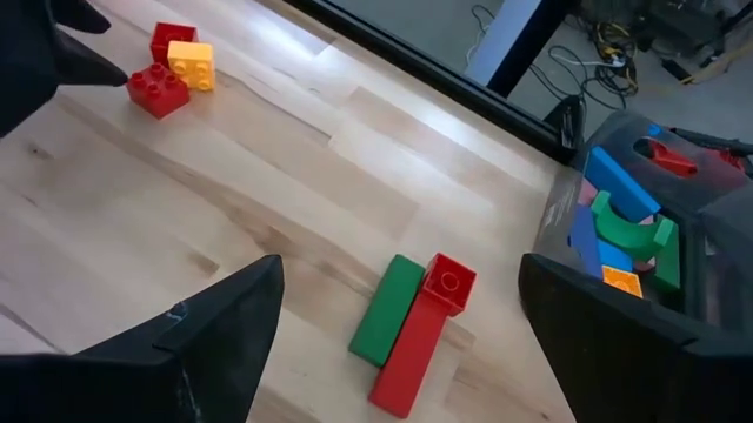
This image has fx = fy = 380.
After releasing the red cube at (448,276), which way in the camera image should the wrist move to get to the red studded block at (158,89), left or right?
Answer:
Left
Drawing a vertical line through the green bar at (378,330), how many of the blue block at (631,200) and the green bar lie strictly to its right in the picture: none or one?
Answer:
One
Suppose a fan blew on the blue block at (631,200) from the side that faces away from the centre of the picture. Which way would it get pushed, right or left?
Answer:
Left
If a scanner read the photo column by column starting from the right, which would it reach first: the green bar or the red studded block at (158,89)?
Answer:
The green bar
